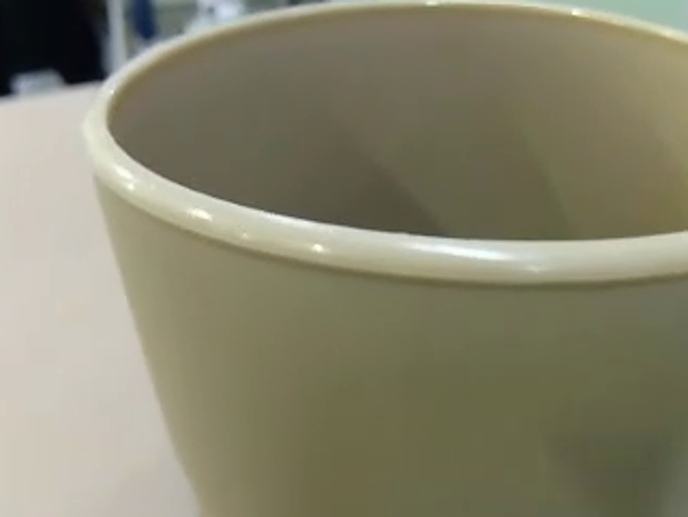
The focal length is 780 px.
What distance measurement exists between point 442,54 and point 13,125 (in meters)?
0.542

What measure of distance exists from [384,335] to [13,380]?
28.5cm

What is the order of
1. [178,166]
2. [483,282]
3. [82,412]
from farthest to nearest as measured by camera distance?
[82,412]
[178,166]
[483,282]

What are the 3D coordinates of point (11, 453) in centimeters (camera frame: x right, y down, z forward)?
(-12.2, 6.9, 26.1)

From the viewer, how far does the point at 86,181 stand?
46.4 centimetres

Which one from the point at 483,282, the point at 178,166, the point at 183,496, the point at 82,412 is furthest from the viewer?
the point at 82,412

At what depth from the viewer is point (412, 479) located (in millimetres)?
60

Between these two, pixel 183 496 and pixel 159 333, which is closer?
pixel 159 333

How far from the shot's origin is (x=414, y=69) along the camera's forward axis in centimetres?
10.9

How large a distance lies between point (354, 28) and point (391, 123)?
0.015m

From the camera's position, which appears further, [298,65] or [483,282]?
[298,65]

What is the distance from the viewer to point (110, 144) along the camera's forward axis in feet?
0.217

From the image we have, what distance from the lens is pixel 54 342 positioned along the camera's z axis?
1.052ft

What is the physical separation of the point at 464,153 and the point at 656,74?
0.031m

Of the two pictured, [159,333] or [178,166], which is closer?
[159,333]

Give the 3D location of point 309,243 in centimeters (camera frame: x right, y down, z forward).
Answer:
(-0.2, -0.1, 5.1)

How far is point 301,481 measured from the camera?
0.064 meters

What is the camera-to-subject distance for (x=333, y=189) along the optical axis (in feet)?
0.367

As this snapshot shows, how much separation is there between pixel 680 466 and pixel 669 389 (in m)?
0.012

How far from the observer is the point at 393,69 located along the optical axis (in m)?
0.109

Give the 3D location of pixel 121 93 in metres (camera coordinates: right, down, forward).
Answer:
(-0.024, -0.018, 0.080)

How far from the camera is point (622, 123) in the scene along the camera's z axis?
103 millimetres
